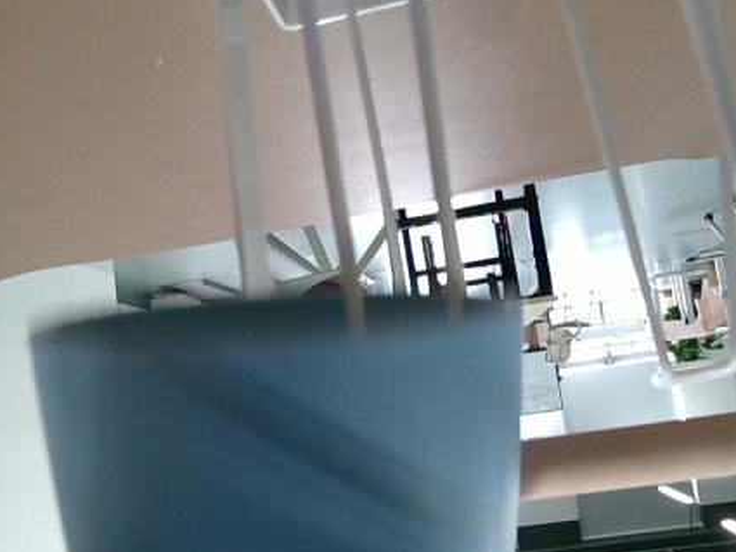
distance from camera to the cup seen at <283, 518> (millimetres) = 89
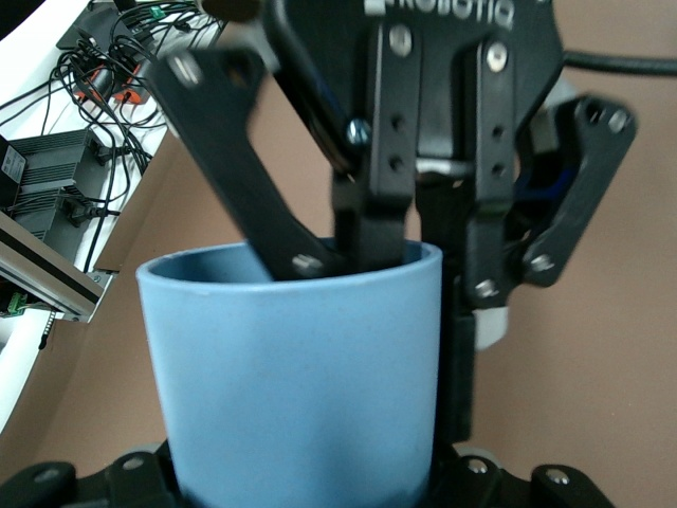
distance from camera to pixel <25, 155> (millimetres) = 637
